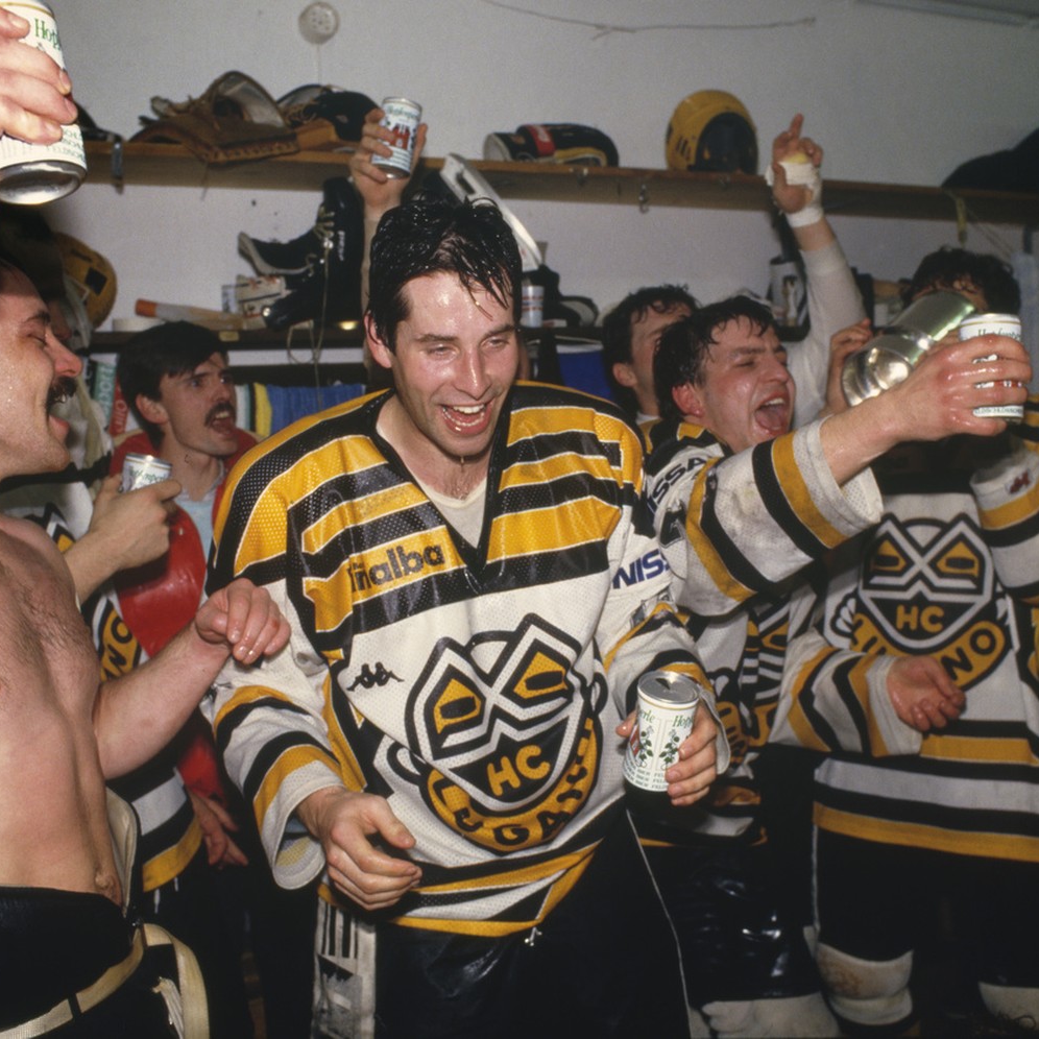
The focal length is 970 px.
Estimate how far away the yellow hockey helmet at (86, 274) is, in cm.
381.8
